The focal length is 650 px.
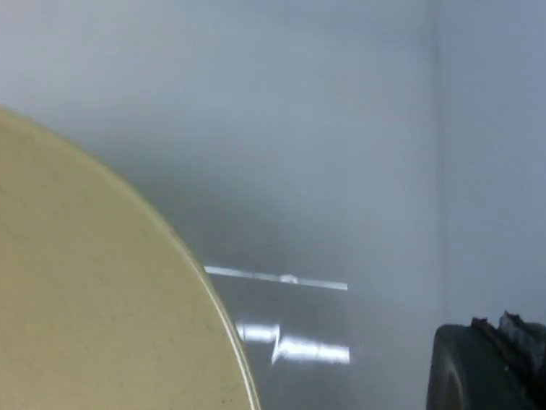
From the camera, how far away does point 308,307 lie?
0.852ft

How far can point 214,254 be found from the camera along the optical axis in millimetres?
256

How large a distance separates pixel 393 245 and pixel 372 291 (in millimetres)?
23

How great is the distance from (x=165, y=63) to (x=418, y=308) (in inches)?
5.81

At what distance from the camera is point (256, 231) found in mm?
264

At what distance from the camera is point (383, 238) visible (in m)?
0.28

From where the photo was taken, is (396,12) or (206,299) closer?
(206,299)

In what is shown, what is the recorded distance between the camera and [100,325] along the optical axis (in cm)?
18.1

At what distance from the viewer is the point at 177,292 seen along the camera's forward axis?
16.9 cm

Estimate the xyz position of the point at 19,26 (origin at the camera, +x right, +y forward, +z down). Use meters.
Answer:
(-0.102, 0.261, -0.072)

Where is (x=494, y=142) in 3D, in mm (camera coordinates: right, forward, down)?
(93, 280, -27)

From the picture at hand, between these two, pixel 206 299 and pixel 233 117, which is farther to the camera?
pixel 233 117

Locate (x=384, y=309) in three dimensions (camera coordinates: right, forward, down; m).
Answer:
(0.046, 0.269, 0.043)

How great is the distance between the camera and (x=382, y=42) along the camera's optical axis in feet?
1.03

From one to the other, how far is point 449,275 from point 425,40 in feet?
0.38

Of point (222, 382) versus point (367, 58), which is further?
point (367, 58)

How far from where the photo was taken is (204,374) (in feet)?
0.54

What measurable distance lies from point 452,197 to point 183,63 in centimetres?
13.3

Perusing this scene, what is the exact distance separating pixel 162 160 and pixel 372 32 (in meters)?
0.12

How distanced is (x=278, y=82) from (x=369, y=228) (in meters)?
0.08

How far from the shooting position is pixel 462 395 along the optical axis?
98 mm
